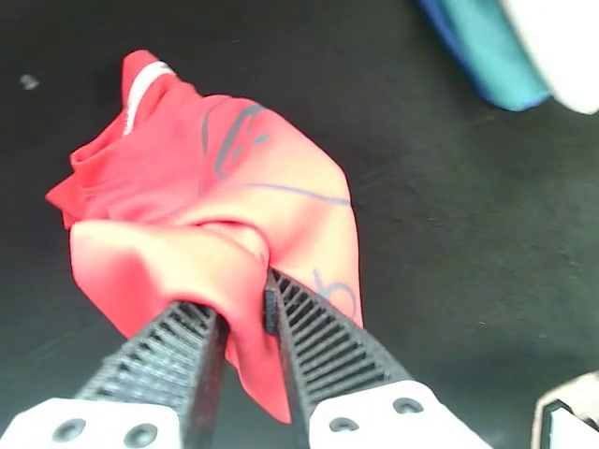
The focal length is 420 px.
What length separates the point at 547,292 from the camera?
30.5 cm

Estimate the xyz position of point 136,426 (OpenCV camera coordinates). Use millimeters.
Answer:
(-25, 34, 70)

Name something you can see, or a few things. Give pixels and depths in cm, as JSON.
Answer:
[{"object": "black table", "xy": [449, 235], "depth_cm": 31.4}]

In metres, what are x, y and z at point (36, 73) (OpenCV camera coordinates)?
(-0.210, -0.121, 0.354)

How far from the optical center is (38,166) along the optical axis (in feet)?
1.123

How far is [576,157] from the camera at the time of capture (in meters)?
0.317

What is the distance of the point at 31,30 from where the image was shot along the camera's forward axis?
36.0 cm

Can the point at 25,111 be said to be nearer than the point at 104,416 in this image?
No

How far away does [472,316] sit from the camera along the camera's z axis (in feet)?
1.002

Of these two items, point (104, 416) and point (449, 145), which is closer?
point (104, 416)

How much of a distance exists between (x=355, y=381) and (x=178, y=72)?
31.9 centimetres

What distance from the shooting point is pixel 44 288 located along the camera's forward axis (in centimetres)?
32.9

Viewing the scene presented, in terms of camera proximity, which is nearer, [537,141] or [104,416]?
[104,416]

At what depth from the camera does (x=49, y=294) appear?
0.328 m

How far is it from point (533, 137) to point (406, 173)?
98 millimetres

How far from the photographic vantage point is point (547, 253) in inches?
12.14

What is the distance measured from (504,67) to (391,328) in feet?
0.638

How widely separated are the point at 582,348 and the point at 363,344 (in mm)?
285
